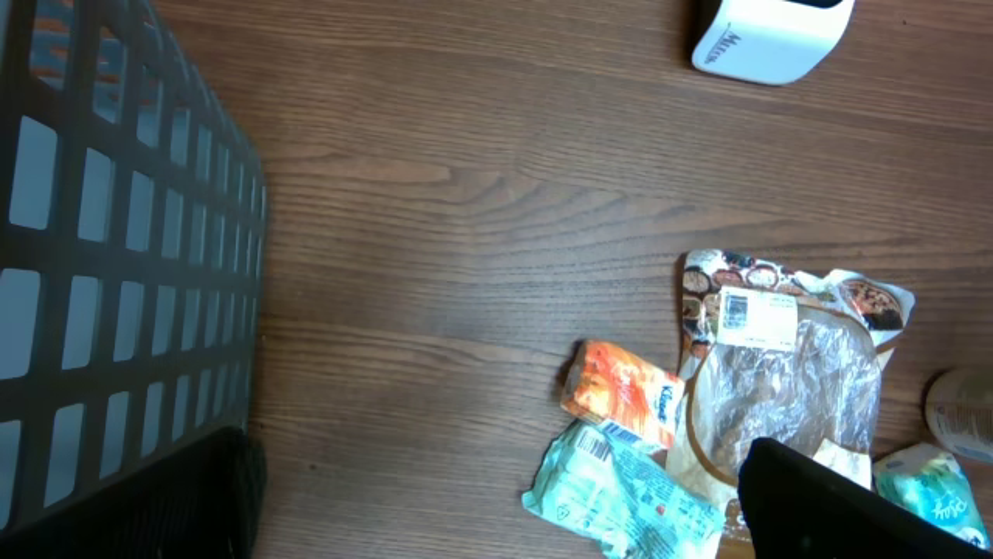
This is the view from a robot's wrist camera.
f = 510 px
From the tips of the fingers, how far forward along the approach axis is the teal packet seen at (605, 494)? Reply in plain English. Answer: Still 16.8 centimeters.
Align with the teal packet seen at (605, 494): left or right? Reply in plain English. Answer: That's right.
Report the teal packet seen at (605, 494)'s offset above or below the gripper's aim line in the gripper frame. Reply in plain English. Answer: Jog 20.4 centimeters down.
